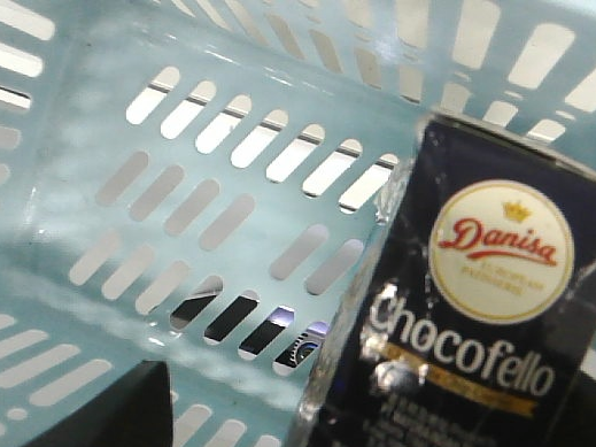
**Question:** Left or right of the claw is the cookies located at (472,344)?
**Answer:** right

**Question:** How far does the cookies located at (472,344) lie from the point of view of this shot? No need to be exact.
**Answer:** 9 centimetres

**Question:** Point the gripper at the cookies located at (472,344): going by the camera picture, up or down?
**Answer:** up

